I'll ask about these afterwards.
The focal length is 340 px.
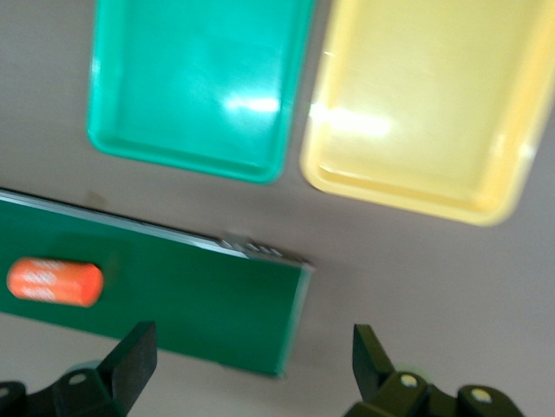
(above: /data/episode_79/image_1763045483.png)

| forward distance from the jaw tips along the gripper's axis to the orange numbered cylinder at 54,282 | 20.0 centimetres |
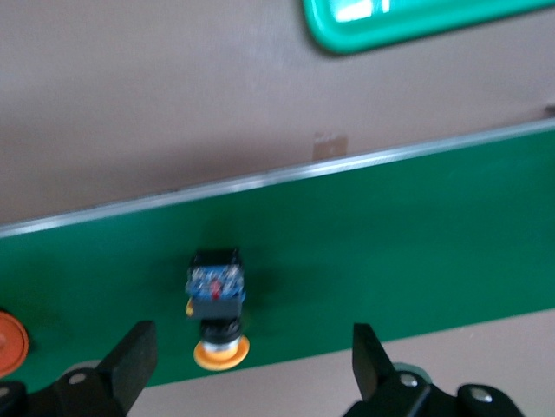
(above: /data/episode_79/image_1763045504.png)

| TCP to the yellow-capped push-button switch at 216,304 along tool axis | 5.6 centimetres |
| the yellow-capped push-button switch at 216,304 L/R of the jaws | Left |
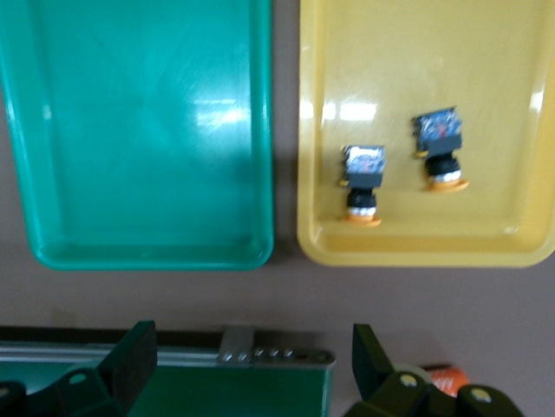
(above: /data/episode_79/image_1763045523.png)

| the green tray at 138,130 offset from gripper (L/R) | Left by 13.2 centimetres |
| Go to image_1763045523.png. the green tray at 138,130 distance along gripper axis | 19.5 centimetres |
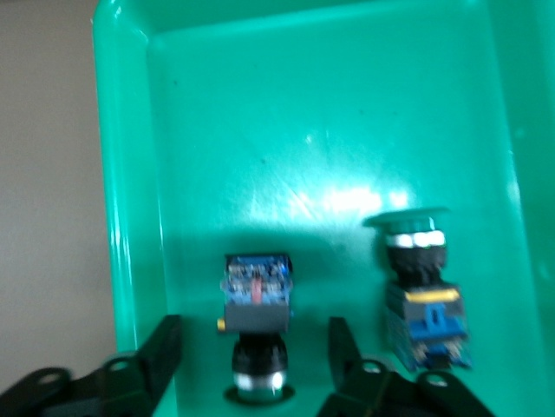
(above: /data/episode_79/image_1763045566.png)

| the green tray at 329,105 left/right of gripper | Right |
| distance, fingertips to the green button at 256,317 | 1.0 centimetres |
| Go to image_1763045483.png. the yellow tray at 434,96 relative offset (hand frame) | Right by 20.6 centimetres, up by 17.1 centimetres, forward by 27.2 centimetres |
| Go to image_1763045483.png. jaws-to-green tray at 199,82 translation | Left by 8.9 centimetres, up by 19.0 centimetres, forward by 29.0 centimetres |
